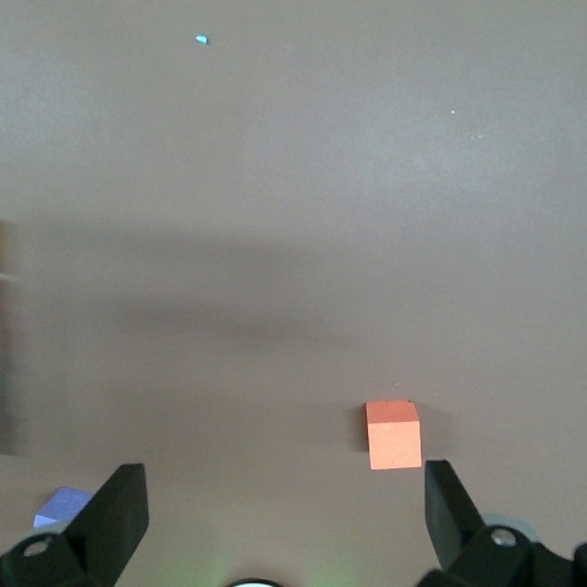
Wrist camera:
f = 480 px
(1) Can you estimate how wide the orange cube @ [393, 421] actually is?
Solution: Something like 60 mm.
